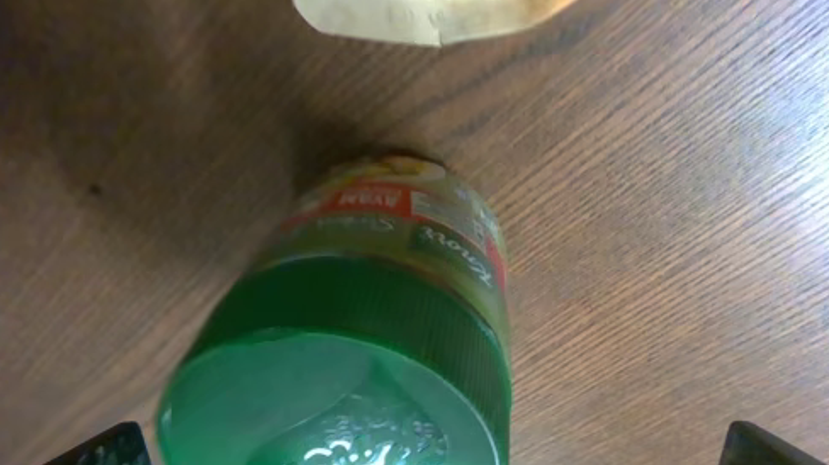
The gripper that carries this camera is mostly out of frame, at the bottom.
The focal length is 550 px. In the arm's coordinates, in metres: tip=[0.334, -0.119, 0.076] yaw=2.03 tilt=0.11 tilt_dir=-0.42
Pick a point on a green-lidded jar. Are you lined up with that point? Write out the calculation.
Green-lidded jar: pixel (335, 411)
Spot straight below the gripper: (437, 449)
Gap right in the image ≈ -0.017 m
Gap up in the image ≈ 0.006 m
Image right, in the arm's axes = (cos(yaw), sin(yaw)) = (cos(2.03), sin(2.03)) = (-0.443, 0.896)
Image up, in the arm's axes = (-sin(yaw), cos(yaw)) = (-0.896, -0.443)
Move = gap right × image right + gap up × image up = -0.017 × (-0.443, 0.896) + 0.006 × (-0.896, -0.443) = (0.002, -0.018) m
Target = tip + move = (0.334, -0.119) + (0.002, -0.018) = (0.336, -0.137) m
Length of the move = √(0.002² + (-0.018)²) = 0.018 m
Lined up (within 0.02 m)? 0.018 < 0.02, so yes
